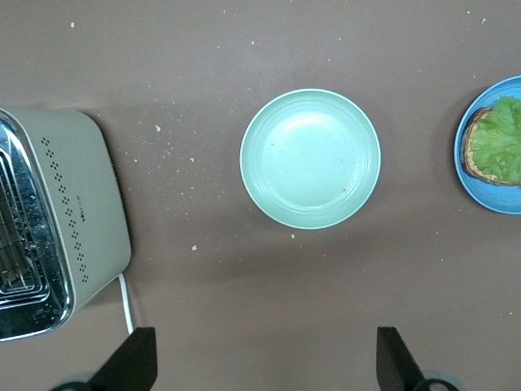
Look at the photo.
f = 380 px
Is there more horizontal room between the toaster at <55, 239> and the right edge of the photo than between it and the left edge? yes
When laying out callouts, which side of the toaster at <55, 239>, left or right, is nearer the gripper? right
